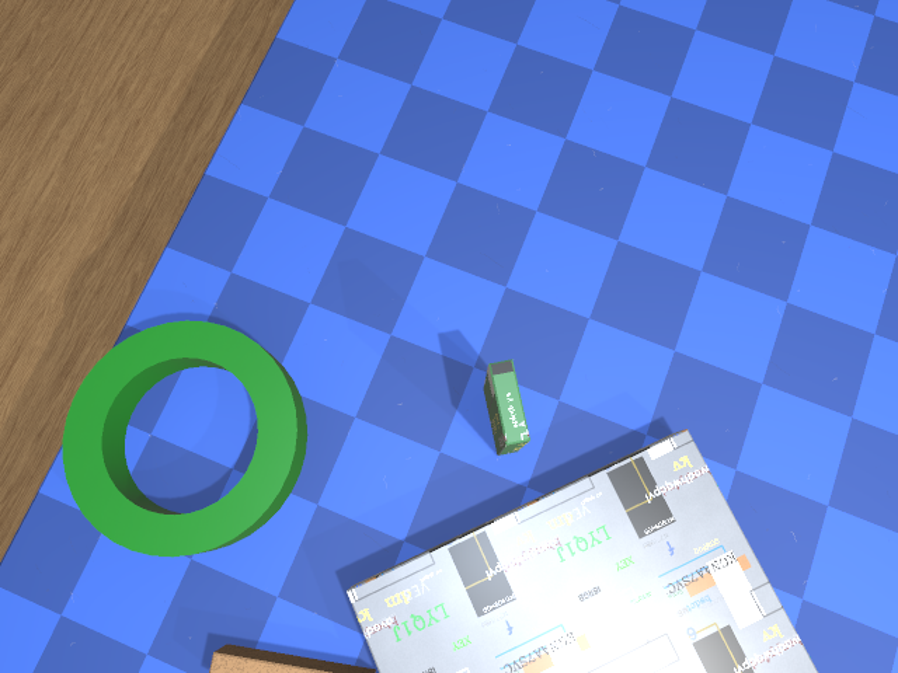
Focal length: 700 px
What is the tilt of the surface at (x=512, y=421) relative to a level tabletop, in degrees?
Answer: 0
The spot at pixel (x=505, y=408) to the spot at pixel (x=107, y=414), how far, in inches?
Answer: 7.8
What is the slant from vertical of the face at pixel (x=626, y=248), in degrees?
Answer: 90
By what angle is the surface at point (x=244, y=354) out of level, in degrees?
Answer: 0
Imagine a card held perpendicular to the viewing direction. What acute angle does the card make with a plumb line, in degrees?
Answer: 77
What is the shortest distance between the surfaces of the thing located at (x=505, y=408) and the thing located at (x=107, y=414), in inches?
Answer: 3.7
